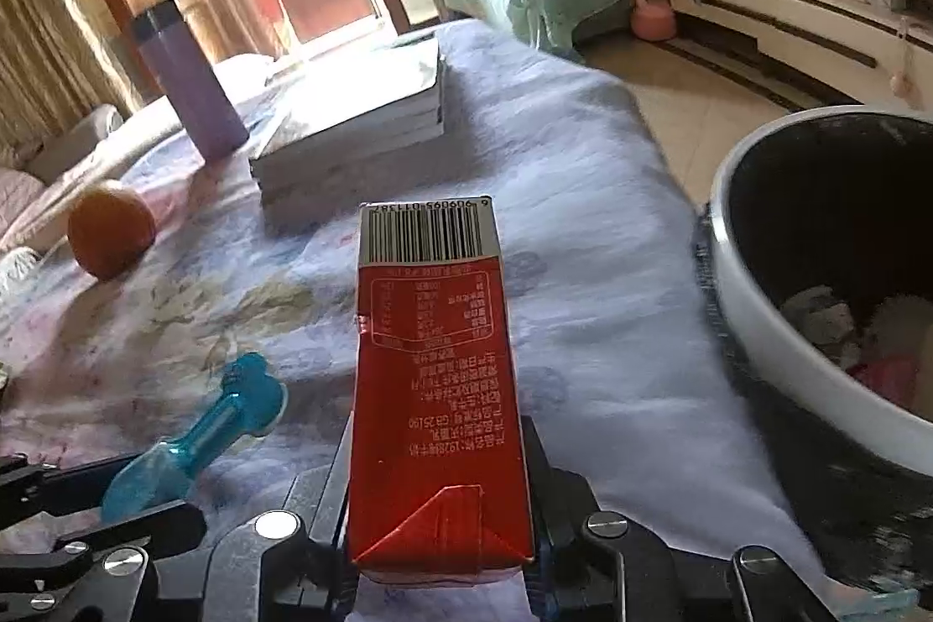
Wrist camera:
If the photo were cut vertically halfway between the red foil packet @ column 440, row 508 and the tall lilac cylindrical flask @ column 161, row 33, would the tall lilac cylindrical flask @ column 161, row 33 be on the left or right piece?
left
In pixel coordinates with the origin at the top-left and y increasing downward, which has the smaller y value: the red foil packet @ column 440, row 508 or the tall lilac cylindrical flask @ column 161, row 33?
the tall lilac cylindrical flask
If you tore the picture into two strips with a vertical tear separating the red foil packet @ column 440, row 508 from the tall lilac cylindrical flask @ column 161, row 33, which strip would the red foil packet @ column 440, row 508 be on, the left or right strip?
right
